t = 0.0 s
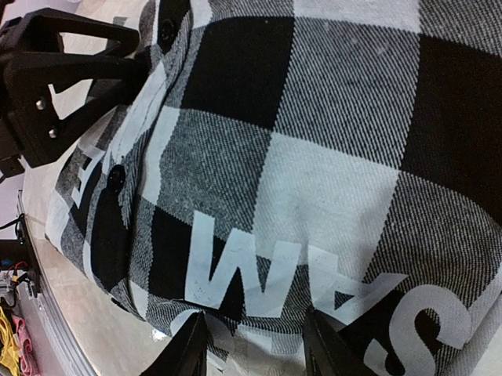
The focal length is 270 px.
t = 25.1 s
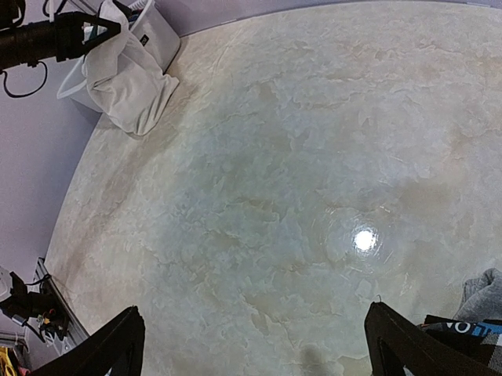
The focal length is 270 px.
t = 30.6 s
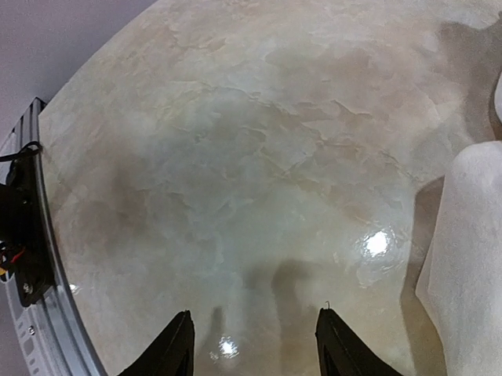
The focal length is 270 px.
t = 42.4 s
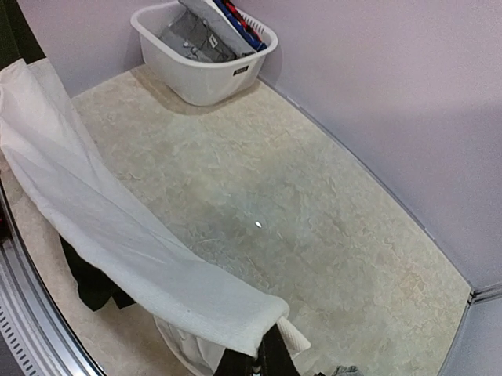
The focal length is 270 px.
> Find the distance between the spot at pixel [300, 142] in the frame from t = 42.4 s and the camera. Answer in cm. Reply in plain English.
63.1 cm or so.
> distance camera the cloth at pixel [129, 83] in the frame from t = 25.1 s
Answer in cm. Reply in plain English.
The depth is 43.2 cm.
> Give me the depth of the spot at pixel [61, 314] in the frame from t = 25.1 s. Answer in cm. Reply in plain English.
Maybe 43.4 cm.
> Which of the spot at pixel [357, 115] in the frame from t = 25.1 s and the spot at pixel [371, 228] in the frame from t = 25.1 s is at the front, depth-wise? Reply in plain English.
The spot at pixel [371, 228] in the frame from t = 25.1 s is nearer.
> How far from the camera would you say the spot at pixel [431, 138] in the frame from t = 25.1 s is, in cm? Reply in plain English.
I'd estimate 23.7 cm.
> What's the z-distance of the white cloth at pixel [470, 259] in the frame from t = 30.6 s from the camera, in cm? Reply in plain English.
8.1 cm from the camera.
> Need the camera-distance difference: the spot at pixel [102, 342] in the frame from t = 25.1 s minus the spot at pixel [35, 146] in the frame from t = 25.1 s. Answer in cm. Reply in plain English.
Roughly -50.2 cm.
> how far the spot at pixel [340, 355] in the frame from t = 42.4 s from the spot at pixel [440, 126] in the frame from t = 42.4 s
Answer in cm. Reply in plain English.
It's about 49.5 cm.
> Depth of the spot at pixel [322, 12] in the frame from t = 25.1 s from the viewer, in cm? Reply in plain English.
It's 38.7 cm away.
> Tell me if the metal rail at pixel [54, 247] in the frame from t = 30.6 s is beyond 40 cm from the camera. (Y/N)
N.
